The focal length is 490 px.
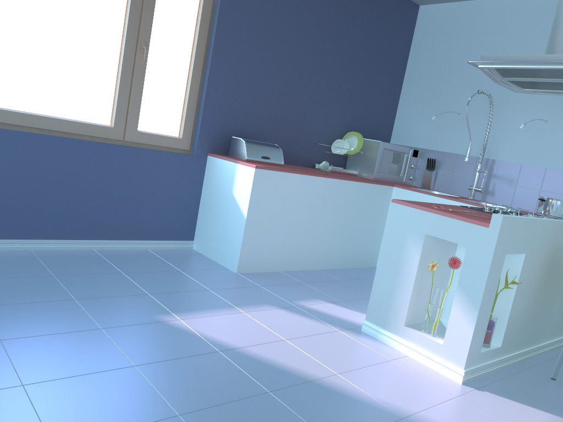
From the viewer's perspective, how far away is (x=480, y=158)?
415cm

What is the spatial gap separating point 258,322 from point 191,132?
166 centimetres

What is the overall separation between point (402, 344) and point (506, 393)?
20.2 inches

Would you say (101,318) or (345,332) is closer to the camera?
(101,318)

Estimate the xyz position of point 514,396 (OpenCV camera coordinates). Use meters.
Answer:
(1.07, 0.85, 2.23)

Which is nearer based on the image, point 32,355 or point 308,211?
point 32,355

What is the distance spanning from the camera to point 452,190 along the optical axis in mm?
4476

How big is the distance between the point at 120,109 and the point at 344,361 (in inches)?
84.9

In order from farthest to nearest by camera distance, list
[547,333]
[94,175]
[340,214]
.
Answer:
[340,214]
[94,175]
[547,333]

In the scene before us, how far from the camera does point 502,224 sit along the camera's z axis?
217 cm

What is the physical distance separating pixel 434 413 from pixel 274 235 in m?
1.79

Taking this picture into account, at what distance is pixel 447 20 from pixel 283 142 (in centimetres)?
203

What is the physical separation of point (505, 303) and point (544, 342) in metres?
0.66

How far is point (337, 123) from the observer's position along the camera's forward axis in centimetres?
448

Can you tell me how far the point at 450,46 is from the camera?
15.0 feet

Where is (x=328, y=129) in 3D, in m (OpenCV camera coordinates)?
(0.43, -0.74, 4.43)

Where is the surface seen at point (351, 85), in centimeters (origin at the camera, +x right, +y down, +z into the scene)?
(64, -115, 448)

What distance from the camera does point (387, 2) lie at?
14.9 ft

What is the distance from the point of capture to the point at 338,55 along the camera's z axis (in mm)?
4300

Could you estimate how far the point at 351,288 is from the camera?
3.52 meters

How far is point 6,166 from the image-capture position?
9.29ft

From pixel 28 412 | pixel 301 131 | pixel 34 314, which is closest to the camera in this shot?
pixel 28 412

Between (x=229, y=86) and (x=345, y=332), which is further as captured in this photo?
(x=229, y=86)
